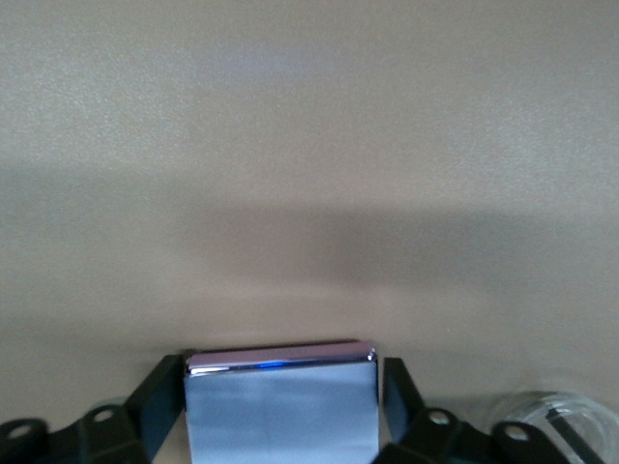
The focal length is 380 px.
Q1. Compute the depth of the phone at x=280, y=412 in camera coordinates. (in cm) Answer in a sentence.
A1. That's 14.3 cm.

Q2. In this picture, how far from the camera is the point at x=191, y=183, in cm? Tell me briefly.
A2. Looks like 14.3 cm.

Q3. need distance the phone at x=280, y=412 to the point at x=374, y=78
(in cm) Tell me briefly.
A3. Straight line: 13.2 cm.

Q4. What's the camera's distance to the point at x=558, y=109, in cm? Tell me briefly.
A4. About 14.8 cm from the camera.

